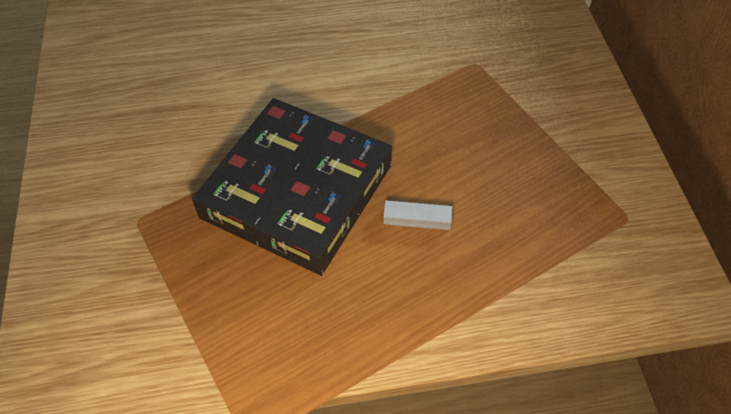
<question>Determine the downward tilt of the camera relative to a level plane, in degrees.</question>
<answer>56°.</answer>
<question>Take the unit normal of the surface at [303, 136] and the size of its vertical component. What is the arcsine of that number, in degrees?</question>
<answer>90°.</answer>
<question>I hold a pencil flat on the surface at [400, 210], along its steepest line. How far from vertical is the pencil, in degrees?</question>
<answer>90°.</answer>
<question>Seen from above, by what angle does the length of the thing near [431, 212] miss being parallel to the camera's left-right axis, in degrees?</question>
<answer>6°.</answer>
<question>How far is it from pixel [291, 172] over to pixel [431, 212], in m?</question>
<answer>0.184 metres.</answer>
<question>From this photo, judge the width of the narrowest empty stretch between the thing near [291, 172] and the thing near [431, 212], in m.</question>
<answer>0.024 metres.</answer>
